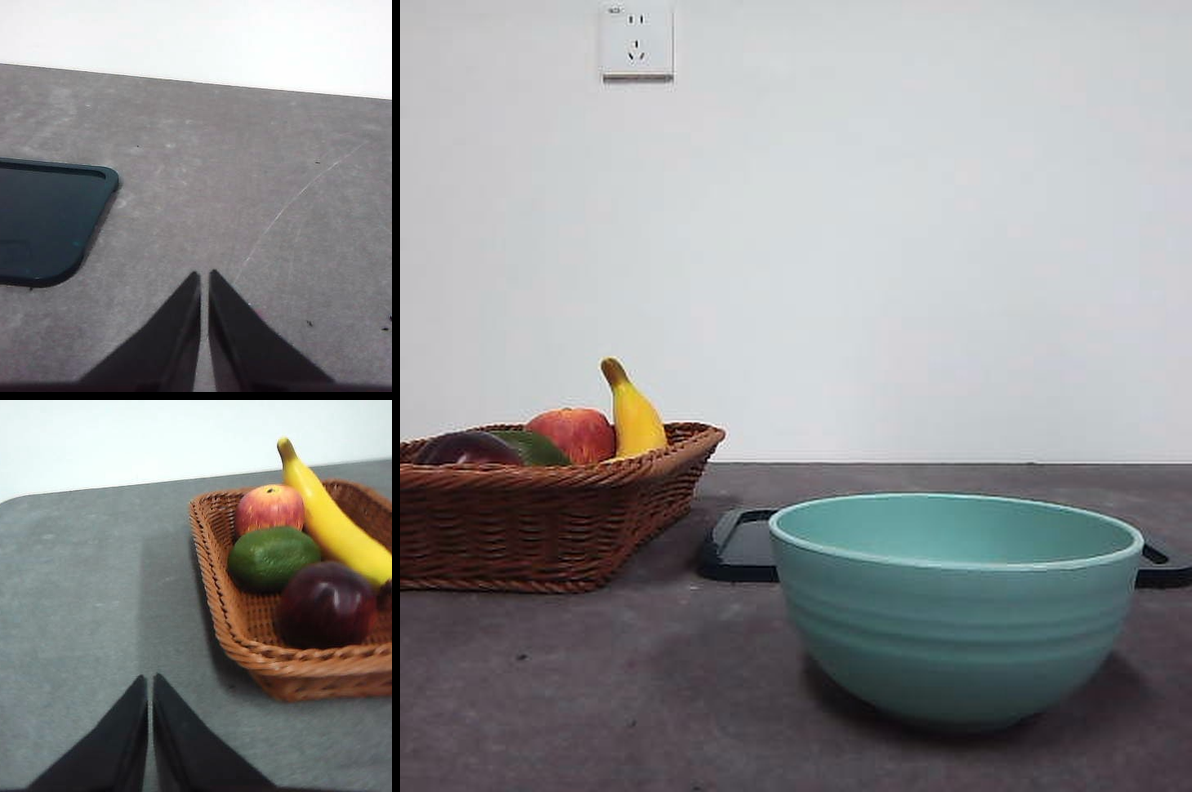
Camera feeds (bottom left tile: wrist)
(1) so is the apple located at 269,509 left of the tool tip or what
(yes/no)
Solution: no
(2) Tell me if the green fruit located at 272,557 is further right than the fingers. (yes/no)
Solution: yes
(3) fingers to the banana located at 337,522 how far
Solution: It measures 0.310 metres.
(4) sideways offset the basket located at 308,673 vs gripper
Solution: About 0.083 metres to the right, I think.
(5) Work out how far the basket located at 308,673 is from the camera's viewpoint.
Solution: Estimated at 0.198 metres.
